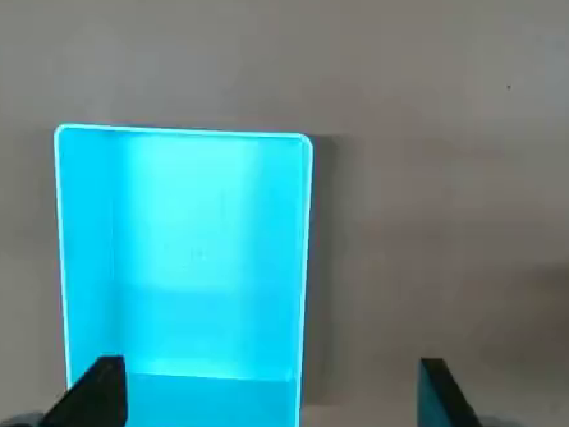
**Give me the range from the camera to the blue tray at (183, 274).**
It's 592 millimeters away.

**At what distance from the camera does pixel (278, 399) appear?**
Roughly 588 millimeters.

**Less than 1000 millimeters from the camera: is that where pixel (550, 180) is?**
yes

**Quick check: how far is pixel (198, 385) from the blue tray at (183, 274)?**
Looks like 139 millimeters.

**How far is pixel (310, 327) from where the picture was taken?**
Approximately 598 millimeters.

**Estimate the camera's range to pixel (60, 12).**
536 millimeters or so.

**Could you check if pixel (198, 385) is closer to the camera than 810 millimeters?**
yes

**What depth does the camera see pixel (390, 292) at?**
It's roughly 583 millimeters from the lens.

